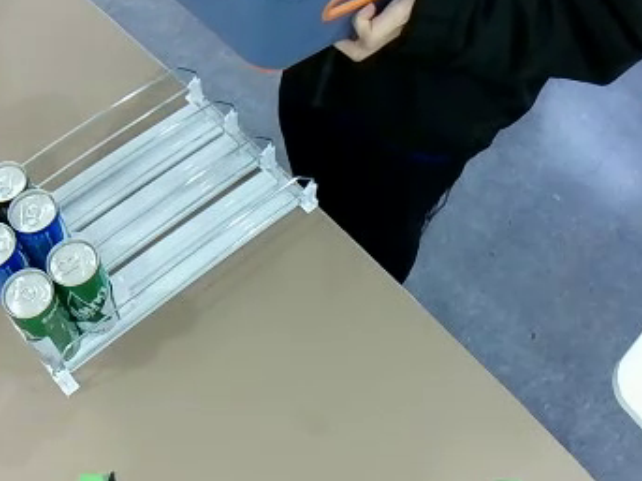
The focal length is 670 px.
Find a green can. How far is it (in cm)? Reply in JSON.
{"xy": [79, 276], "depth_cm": 61.7}
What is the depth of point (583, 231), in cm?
191.8
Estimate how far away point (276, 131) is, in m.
1.98
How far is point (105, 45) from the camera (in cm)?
92.2
